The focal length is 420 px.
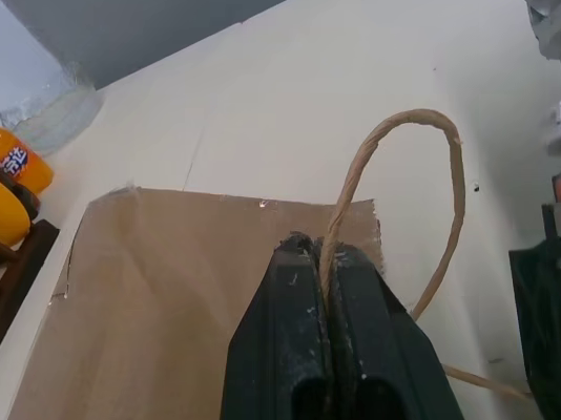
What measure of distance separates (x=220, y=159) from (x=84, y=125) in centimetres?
36.5

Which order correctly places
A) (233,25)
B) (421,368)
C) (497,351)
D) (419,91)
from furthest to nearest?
(233,25)
(419,91)
(497,351)
(421,368)

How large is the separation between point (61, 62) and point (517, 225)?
2.759ft

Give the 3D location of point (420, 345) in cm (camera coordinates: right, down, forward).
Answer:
(2.2, 2.1, 6.4)

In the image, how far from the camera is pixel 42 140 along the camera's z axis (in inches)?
23.92

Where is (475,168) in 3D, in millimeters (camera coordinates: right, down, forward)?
(108, -23, 231)

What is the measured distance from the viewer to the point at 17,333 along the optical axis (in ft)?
1.15

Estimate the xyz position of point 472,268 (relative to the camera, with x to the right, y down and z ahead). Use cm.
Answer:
(8.9, 2.7, 19.3)

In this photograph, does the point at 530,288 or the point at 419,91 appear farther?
the point at 419,91

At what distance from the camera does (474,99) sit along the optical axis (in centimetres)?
26.6

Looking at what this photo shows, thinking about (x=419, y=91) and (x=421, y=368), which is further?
(x=419, y=91)

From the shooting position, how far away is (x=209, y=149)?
39.6cm

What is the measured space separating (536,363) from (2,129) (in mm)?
590

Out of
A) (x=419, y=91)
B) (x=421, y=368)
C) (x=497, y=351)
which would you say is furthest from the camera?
(x=419, y=91)

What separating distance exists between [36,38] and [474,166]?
810 mm

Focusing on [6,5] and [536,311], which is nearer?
[536,311]

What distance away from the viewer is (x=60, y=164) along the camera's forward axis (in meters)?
0.58

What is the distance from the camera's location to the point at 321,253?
81mm

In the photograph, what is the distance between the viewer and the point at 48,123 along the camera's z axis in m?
0.60

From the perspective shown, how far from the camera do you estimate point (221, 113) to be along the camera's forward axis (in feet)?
1.43

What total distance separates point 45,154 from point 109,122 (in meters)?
0.12

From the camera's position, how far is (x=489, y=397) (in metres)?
0.16

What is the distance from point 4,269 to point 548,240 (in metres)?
0.48
